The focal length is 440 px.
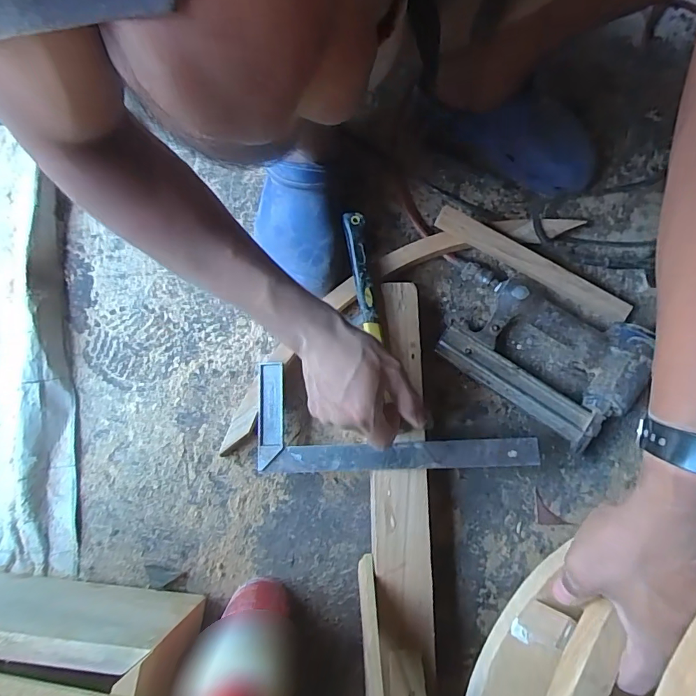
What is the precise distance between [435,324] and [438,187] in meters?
0.194

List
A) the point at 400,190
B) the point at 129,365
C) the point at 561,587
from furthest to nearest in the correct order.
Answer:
the point at 400,190
the point at 129,365
the point at 561,587

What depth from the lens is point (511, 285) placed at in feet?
1.736

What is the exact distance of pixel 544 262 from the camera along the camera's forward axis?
523mm

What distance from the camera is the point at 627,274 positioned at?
1.891 ft

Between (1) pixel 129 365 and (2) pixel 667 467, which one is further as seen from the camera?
(1) pixel 129 365

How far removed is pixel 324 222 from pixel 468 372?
24.7cm

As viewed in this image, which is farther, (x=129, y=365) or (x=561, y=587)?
(x=129, y=365)

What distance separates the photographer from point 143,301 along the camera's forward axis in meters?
0.554

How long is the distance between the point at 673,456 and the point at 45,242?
671 millimetres

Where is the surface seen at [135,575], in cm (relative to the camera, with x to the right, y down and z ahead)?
(-23.3, 24.9, 47.9)

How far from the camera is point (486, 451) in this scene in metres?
0.469

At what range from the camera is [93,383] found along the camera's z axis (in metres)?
0.528

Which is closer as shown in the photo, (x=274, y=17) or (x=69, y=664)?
(x=274, y=17)

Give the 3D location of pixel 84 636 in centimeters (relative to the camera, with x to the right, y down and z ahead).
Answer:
(-21.1, 23.0, 35.0)

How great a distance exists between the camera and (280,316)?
0.371 metres

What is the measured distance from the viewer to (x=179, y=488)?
1.646 ft

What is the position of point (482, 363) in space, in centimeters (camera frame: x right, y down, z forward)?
(16.0, 1.9, 52.0)

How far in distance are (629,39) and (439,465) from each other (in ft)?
2.298

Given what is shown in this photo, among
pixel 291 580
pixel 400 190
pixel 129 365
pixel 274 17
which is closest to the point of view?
pixel 274 17

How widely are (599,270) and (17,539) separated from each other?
0.771 metres

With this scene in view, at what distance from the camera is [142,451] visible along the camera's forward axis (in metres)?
0.511

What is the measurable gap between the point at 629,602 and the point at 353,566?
0.301 meters
